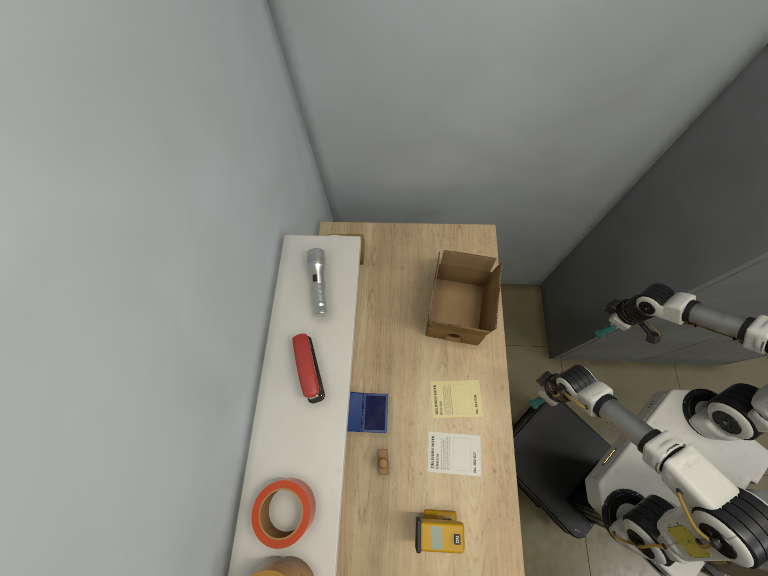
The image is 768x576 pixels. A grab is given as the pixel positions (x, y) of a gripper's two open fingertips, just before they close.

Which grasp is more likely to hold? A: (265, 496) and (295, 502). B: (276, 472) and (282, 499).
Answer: B

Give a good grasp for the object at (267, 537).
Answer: [[272, 474], [279, 502]]

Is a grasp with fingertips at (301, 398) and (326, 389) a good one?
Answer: No

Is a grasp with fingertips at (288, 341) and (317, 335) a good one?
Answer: No

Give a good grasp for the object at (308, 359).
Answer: [[295, 369], [320, 362]]

